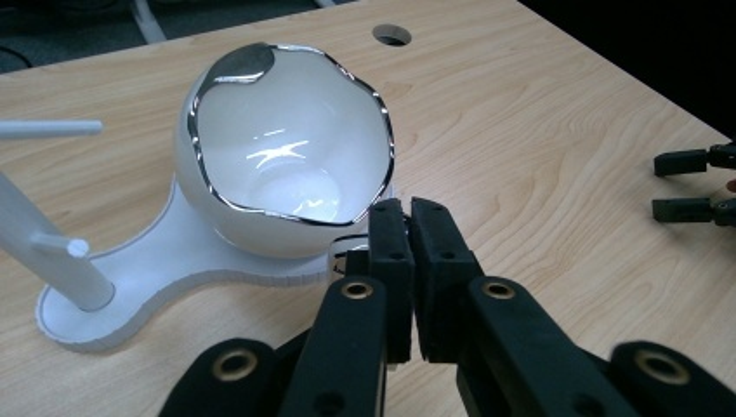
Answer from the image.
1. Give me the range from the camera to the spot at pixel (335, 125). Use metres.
0.280 m
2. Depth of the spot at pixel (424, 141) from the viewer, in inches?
14.3 in
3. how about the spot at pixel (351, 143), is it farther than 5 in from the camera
Yes
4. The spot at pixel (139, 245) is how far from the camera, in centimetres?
24.7 cm
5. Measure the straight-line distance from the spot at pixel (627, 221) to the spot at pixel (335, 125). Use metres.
0.277 m
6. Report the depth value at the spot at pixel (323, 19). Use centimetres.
46.2 cm
